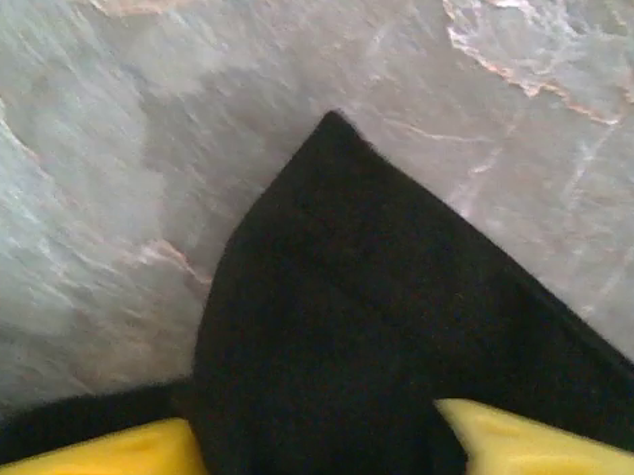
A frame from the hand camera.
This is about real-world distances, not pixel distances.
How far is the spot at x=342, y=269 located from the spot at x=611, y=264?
52 mm

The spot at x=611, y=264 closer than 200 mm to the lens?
yes

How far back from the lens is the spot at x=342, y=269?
88 mm

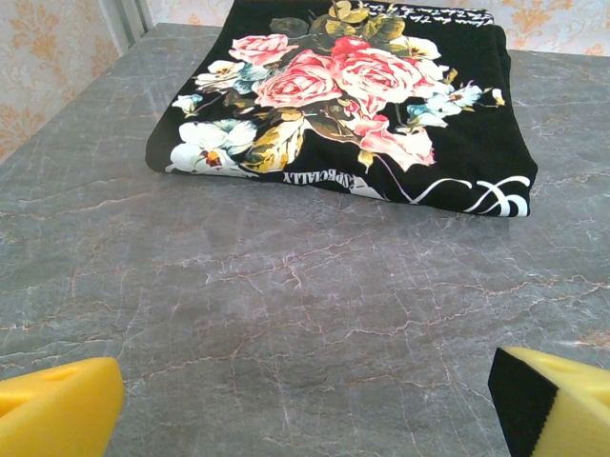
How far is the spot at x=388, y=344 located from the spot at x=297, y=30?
268 mm

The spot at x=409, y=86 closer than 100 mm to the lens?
no

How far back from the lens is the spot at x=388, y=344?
174 mm

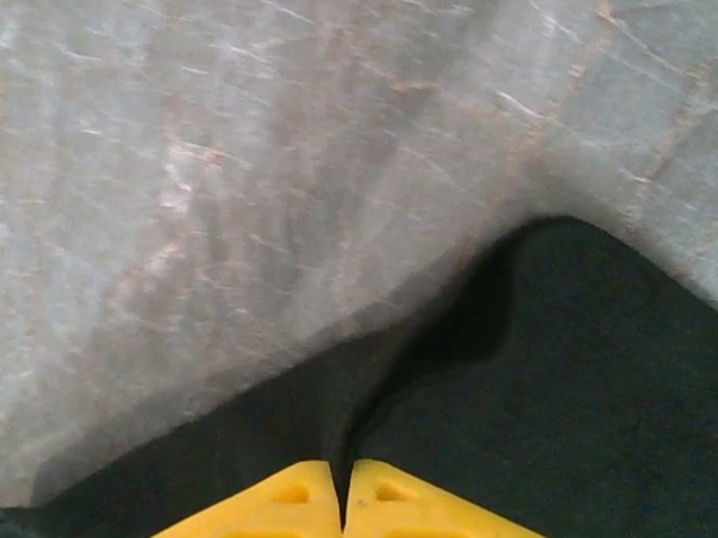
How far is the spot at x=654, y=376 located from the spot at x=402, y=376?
68 mm

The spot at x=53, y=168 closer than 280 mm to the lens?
yes

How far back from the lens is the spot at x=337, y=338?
189 mm

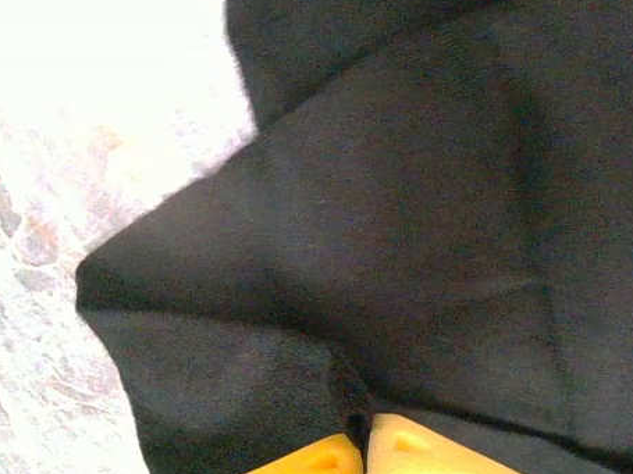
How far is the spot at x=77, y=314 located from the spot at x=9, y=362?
29 mm

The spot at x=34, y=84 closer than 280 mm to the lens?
yes

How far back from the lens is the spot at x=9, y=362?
159 mm

